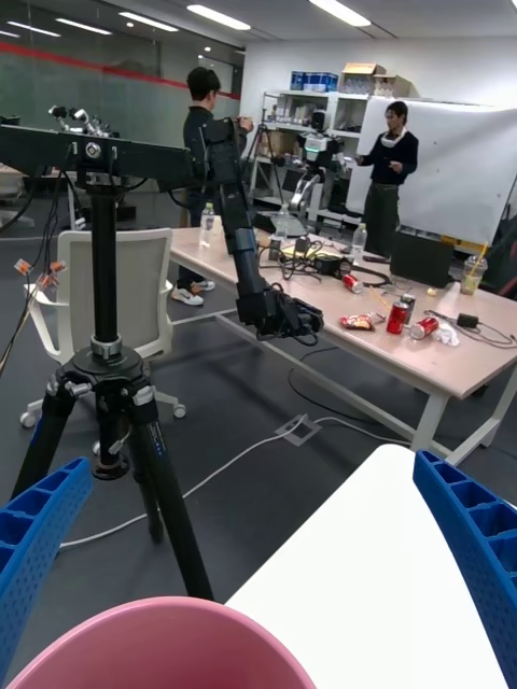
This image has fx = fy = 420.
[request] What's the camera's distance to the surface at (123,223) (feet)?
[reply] Around 17.9 ft.
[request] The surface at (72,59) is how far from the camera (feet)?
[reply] Around 19.4 ft.
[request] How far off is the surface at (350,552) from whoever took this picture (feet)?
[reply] Around 1.8 ft.
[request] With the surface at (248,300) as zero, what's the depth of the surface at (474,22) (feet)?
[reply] Around 14.7 ft.
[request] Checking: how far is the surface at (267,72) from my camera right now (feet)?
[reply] Around 23.6 ft.
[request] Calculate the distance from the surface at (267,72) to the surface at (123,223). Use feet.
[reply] Around 13.3 ft.
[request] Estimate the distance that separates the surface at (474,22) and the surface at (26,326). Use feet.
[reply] Around 19.8 ft.
